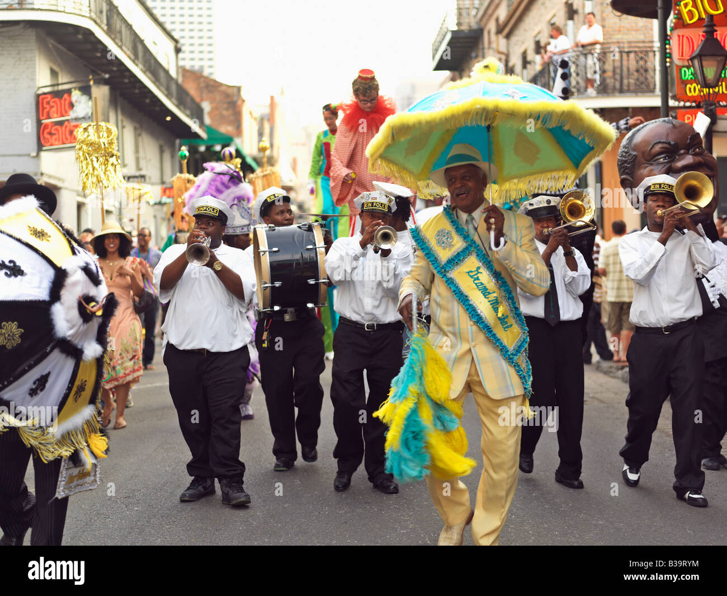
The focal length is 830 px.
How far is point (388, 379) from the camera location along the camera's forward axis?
232 inches

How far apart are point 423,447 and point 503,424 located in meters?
0.53

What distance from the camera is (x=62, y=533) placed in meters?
3.96

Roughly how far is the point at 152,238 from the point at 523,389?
29569 millimetres

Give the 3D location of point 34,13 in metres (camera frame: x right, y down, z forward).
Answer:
(-7.70, -6.65, 19.50)

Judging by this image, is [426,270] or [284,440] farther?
[284,440]

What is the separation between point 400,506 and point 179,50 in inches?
1517

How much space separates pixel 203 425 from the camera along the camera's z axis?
5723 millimetres

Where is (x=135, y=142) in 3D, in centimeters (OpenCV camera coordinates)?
(-798, -543, 2911)

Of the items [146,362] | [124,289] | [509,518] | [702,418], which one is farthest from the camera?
[146,362]

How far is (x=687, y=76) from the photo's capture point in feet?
33.3

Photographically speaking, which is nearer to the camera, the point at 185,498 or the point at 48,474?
the point at 48,474

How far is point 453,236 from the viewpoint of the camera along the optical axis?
441 centimetres

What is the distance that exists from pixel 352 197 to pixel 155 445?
2978 millimetres

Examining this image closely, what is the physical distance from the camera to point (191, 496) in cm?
561

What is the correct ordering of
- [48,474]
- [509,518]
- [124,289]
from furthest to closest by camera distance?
[124,289] > [509,518] > [48,474]

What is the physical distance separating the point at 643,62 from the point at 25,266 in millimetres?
19886

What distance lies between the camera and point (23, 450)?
3.89m

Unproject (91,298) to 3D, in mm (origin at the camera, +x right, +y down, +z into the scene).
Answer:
(-1237, 0, 3789)

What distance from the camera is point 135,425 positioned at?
8469mm

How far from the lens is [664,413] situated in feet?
28.1

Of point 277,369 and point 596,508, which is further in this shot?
point 277,369

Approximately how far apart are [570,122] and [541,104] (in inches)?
8.0
